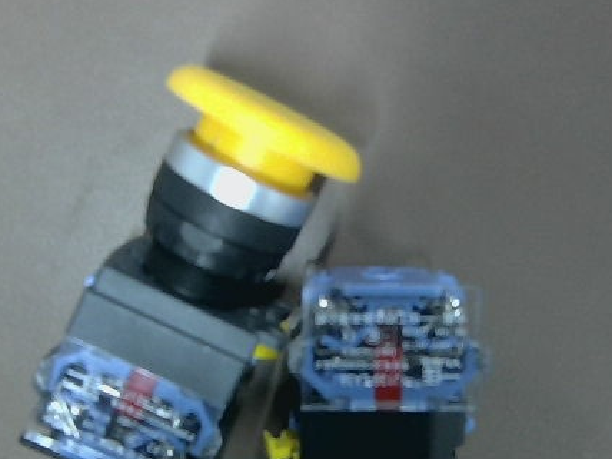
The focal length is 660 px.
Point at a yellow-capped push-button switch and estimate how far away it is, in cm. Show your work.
Position in the image: (246, 130)
Endpoints: (241, 170), (277, 101)
Size in pixels = √((277 − 241)² + (170 − 101)²) = 78 px
True size ≈ 1.6 cm
Depth = focal length × true size / size in pixels = 660 × 1.6 / 78 = 13.5 cm
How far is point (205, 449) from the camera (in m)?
0.141
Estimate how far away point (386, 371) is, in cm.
13.8
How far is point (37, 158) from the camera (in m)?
0.157
